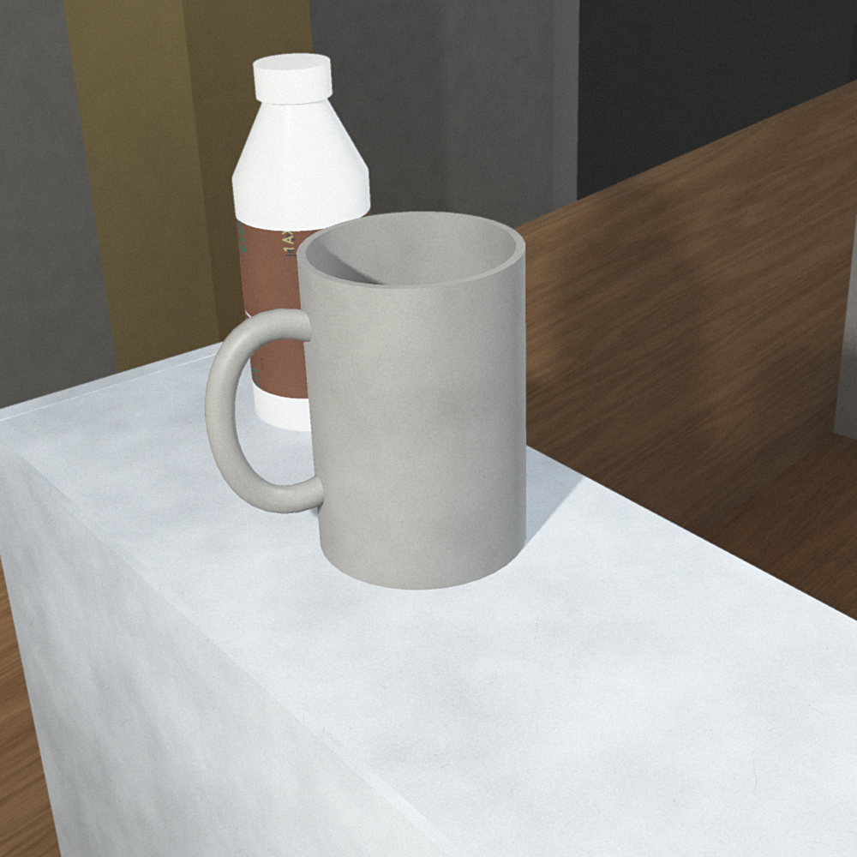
Give me the depth of the mug at (400,397). Tell me briefly.
44.7 centimeters from the camera.
From the viewpoint of this shot, is point (584,830) under 88 centimeters away?
yes
From where this photo was taken, how far away is point (273,575)? Tell me briefly.
Point (273,575) sits about 49.1 centimeters away.
depth of point (150,772)
Tell me briefly.
Estimated at 55.5 centimeters.
Measured from the camera, is point (584,4) farther than point (319,455)?
yes
What's the camera's distance to point (220,729)? Tell me briefly.
It's about 47.6 centimeters away.
Is the separation between point (684,404) and the camera under 200 centimeters?
yes
